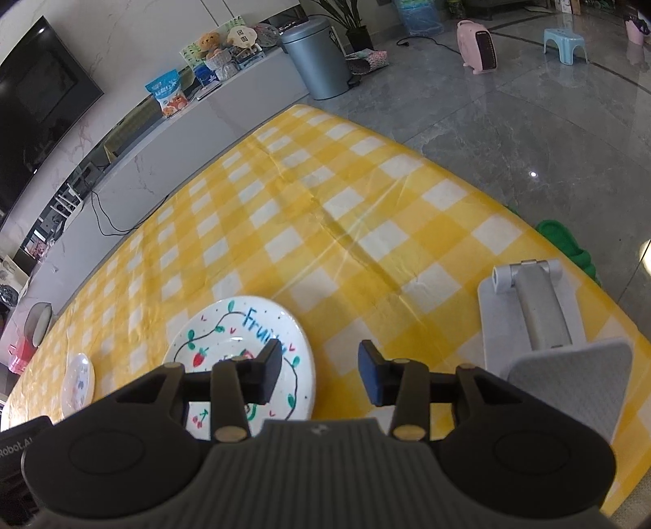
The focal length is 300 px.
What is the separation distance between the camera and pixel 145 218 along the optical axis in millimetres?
1514

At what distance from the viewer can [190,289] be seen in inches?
11.50

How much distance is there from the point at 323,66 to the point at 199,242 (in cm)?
132.2

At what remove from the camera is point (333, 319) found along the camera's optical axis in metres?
0.21

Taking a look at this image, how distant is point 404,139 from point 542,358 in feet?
3.33

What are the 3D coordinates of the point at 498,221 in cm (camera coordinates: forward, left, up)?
(19.3, -13.0, 3.9)

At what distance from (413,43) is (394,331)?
208.0cm

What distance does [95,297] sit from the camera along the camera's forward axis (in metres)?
0.40

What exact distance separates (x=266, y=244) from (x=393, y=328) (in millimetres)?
147

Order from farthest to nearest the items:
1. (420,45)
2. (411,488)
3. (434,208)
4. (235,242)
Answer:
(420,45), (235,242), (434,208), (411,488)

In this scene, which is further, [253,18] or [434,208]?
[253,18]

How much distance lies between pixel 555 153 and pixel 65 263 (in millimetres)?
2402

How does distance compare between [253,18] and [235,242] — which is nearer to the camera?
[235,242]

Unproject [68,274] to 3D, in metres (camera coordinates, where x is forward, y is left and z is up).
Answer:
(1.433, 1.580, -0.003)

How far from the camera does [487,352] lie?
0.15 m

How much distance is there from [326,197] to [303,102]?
145.4cm

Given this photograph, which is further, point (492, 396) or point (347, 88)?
point (347, 88)

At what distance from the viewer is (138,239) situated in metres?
0.42

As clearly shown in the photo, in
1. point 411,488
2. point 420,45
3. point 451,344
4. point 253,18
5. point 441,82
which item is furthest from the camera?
point 420,45

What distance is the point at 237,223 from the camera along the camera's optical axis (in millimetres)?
320

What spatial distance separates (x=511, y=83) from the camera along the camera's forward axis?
0.92 metres

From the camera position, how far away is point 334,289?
0.728 ft

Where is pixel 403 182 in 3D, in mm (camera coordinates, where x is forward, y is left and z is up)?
(252, -73, 80)
